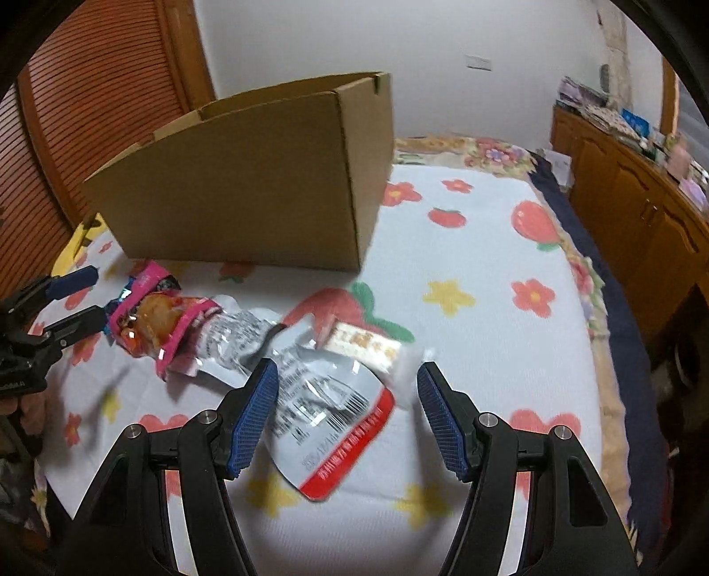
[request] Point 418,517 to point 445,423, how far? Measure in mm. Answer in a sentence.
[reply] As the crow flies, point 418,517 to point 445,423 is 48 mm.
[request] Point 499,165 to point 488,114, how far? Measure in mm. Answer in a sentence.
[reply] As the crow flies, point 499,165 to point 488,114 is 941 mm.
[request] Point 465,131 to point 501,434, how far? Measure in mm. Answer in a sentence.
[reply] As the crow flies, point 465,131 to point 501,434 is 1950 mm.
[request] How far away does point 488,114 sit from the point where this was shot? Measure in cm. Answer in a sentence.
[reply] From the viewpoint of this photo, point 488,114 is 130.9 cm away.
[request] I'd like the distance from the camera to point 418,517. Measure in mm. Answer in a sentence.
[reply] From where the picture was taken, point 418,517 is about 80 mm away.
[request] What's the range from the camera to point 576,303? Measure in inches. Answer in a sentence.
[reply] Point 576,303 appears at a camera distance of 5.3 in.
